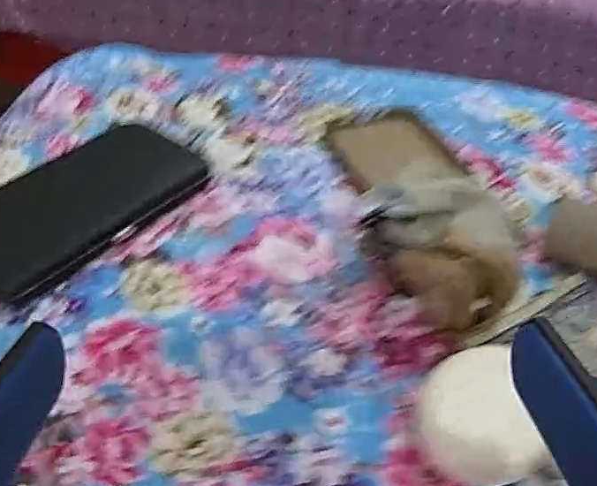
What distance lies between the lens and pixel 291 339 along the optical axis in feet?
0.804

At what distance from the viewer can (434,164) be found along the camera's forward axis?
32.1 centimetres

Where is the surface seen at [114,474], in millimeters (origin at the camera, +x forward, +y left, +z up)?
(188, 69, -91)

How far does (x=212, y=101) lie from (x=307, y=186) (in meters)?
0.119

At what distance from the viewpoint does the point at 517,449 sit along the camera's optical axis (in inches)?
7.24

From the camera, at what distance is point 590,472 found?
0.252ft

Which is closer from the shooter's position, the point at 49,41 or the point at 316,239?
the point at 316,239

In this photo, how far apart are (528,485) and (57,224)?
0.258m

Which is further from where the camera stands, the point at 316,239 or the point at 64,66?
the point at 64,66

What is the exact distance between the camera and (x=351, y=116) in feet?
1.242

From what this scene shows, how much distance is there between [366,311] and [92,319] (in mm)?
130

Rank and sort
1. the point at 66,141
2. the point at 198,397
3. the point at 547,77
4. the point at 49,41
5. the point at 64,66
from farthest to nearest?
the point at 49,41 > the point at 547,77 > the point at 64,66 > the point at 66,141 > the point at 198,397

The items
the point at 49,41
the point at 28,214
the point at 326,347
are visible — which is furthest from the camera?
the point at 49,41

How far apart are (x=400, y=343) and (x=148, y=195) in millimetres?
158

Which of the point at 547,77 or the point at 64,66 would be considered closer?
the point at 64,66

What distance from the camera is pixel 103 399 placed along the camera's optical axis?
213mm

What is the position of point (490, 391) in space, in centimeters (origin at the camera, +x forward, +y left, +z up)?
(20.1, -7.5, -6.0)

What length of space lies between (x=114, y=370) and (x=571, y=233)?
9.55 inches

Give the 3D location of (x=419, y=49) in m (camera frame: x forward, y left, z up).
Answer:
(0.908, -0.217, 0.338)

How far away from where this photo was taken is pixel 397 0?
866 millimetres

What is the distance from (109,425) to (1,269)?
103 mm

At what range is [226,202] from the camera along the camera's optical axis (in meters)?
0.313

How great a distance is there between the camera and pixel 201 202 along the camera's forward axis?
0.312 metres
